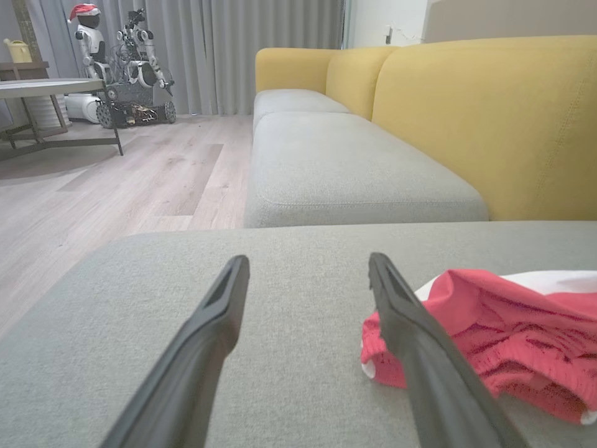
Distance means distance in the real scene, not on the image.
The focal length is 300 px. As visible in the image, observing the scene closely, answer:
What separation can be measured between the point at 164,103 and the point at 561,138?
328.6 centimetres

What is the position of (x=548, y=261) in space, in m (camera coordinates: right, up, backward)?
(0.323, -0.048, -0.374)

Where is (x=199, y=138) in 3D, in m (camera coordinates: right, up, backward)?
(-0.809, 0.700, -2.531)

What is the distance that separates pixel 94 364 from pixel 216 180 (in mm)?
1504

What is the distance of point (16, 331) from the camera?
296mm

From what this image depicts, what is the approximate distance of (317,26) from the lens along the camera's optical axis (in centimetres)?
334.4

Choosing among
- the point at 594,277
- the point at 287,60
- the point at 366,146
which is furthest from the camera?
the point at 287,60

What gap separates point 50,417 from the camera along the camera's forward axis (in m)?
0.213

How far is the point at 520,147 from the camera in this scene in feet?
2.161

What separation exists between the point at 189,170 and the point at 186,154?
37.0cm

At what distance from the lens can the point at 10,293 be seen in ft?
2.847

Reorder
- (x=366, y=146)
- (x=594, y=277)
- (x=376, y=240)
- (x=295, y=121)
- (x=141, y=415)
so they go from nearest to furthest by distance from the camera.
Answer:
(x=141, y=415) < (x=594, y=277) < (x=376, y=240) < (x=366, y=146) < (x=295, y=121)

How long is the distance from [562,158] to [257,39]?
345.7cm

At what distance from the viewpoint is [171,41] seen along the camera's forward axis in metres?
3.248

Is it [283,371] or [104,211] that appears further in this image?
[104,211]

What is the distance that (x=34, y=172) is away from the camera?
1.748m

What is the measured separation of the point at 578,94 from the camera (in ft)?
1.820

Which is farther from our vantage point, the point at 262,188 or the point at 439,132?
the point at 439,132

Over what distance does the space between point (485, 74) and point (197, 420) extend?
3.208 ft

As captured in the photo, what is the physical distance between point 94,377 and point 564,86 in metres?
0.861

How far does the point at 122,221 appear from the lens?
4.150 ft

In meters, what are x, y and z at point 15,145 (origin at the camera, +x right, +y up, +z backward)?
(-2.021, 0.560, -2.162)

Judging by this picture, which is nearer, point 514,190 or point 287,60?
point 514,190
